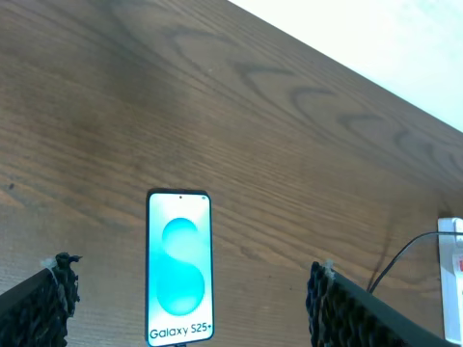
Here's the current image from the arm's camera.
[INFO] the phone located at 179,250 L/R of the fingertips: Left
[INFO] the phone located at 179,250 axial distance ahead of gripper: 19.7 centimetres
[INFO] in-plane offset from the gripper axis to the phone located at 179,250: Left by 1.6 centimetres; down by 15.1 centimetres
